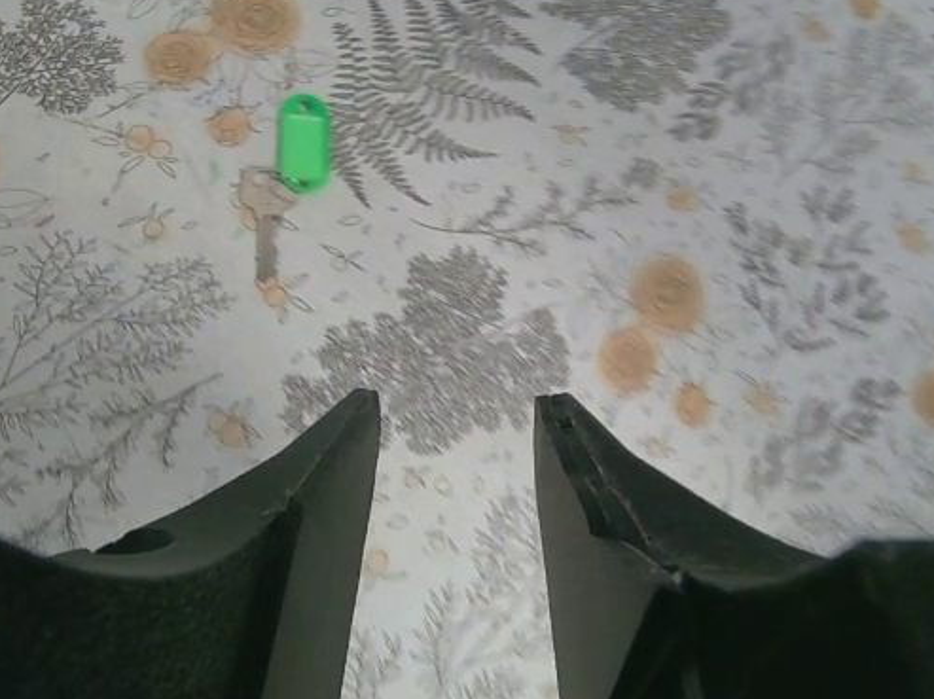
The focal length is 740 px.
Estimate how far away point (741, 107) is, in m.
0.399
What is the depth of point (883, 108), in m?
0.423
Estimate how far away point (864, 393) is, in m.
0.379
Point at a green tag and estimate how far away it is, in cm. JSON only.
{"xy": [304, 125], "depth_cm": 33.6}
